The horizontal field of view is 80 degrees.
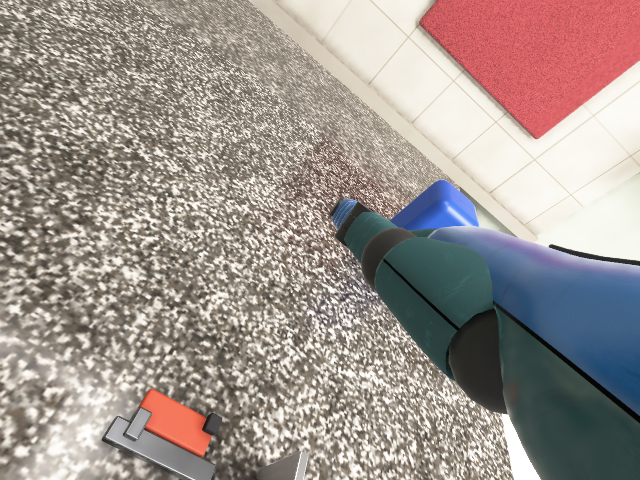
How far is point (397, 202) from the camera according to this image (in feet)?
3.140

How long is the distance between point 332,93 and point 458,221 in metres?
0.689

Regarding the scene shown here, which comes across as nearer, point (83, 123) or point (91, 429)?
point (91, 429)

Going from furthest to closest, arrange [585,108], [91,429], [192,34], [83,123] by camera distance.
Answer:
[585,108]
[192,34]
[83,123]
[91,429]

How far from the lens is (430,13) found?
1214 mm

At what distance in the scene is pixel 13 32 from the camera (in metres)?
0.514

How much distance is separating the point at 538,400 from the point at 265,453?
1.300ft

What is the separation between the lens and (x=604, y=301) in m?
0.061

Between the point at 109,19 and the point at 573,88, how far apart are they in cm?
134.4

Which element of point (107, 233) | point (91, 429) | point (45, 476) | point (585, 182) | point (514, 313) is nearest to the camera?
point (514, 313)

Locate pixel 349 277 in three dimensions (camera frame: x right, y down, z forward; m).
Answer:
(0.050, 0.064, 0.656)

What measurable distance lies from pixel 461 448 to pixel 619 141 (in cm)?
132.9

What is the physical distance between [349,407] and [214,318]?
0.209 metres

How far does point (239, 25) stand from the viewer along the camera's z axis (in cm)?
99.3

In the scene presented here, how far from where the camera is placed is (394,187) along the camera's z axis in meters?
1.000

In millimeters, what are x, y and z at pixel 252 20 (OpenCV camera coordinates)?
(-188, -611, 1069)

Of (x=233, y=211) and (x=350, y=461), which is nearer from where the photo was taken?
(x=350, y=461)

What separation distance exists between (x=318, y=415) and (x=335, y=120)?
0.769 m

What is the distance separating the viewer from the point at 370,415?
1.669 ft

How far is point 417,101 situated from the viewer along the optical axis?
1410 mm

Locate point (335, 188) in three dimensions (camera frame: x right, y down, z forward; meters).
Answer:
(0.032, -0.108, 0.805)

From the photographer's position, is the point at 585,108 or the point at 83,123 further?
the point at 585,108

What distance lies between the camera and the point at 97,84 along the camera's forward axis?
55.4 cm
